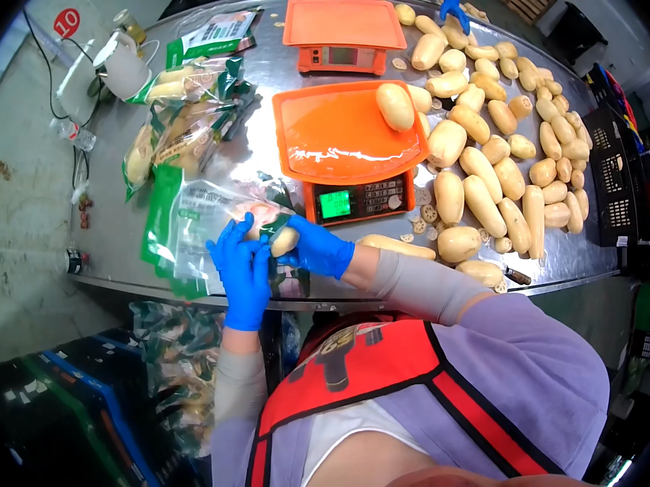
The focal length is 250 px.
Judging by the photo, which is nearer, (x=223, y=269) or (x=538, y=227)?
(x=223, y=269)

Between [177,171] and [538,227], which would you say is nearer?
[177,171]

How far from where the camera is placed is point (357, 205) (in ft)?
1.640

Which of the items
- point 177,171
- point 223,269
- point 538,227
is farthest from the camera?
point 538,227

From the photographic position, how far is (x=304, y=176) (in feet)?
1.422

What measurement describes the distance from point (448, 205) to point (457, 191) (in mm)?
39

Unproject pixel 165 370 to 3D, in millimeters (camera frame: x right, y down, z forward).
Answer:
(-430, 344, 510)

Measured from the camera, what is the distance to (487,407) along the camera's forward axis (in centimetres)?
13.7

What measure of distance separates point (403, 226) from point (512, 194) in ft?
1.047

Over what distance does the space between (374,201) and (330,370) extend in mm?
348

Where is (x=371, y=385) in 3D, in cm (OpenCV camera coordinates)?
(4.6, 13.9, 21.4)

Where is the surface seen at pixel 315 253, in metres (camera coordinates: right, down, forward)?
(-0.016, 0.016, 0.403)

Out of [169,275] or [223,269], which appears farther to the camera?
[169,275]

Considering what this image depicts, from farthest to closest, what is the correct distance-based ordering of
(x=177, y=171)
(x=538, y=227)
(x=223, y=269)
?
(x=538, y=227), (x=177, y=171), (x=223, y=269)

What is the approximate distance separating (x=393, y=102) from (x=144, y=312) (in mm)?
737

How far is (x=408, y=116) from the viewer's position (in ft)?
1.287

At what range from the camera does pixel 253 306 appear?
0.333 m

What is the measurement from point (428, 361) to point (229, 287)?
275mm

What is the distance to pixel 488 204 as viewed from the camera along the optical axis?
1.578ft

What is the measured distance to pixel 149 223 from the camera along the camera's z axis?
39.9cm

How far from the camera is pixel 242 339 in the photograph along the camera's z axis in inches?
13.13

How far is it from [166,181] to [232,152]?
0.202 meters

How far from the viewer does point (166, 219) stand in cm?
40.3
